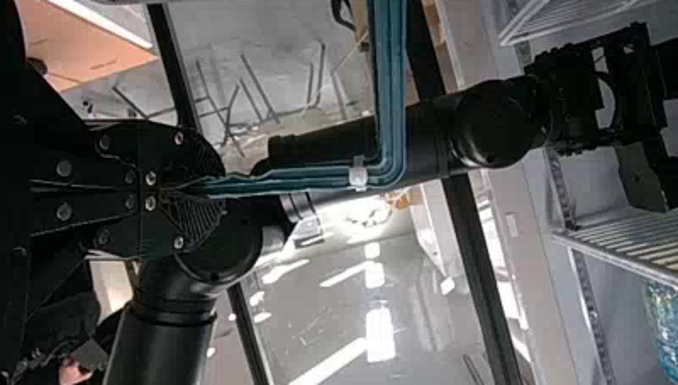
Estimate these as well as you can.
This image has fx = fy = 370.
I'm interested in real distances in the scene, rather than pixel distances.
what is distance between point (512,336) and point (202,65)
0.765 metres
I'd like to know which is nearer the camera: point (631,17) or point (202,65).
point (631,17)
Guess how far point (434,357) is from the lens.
0.694 metres
